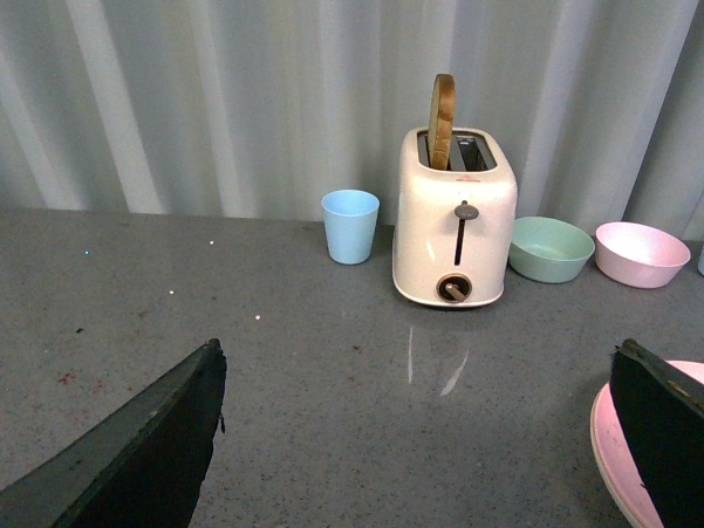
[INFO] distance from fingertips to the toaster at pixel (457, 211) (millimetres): 386
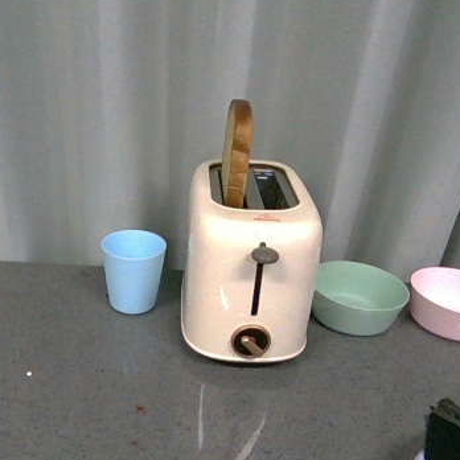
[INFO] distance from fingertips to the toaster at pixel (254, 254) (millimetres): 386
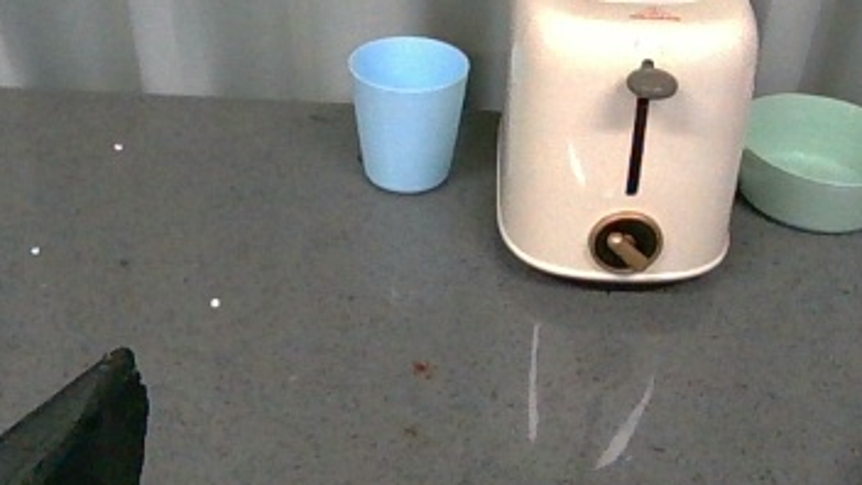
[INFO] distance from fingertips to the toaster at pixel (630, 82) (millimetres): 387
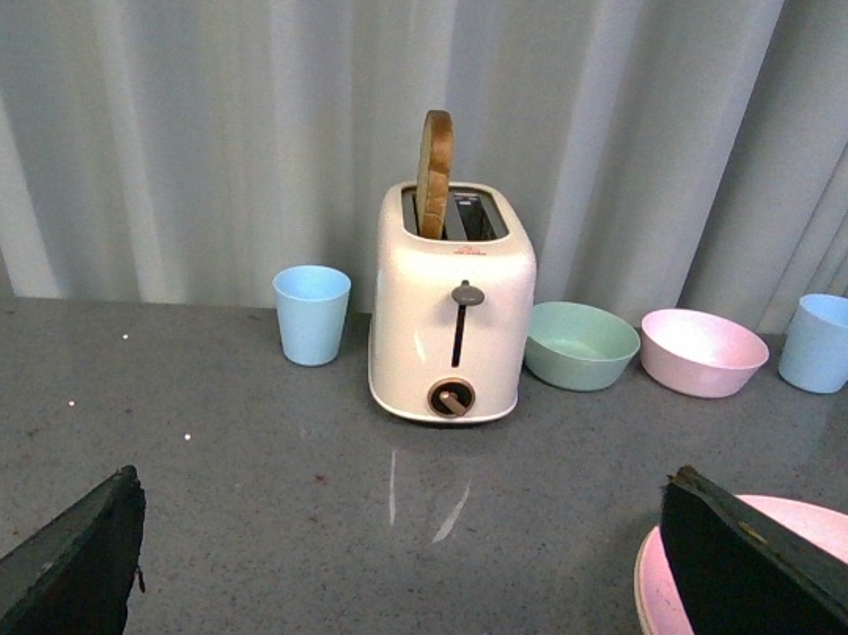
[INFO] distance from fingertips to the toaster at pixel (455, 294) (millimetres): 383
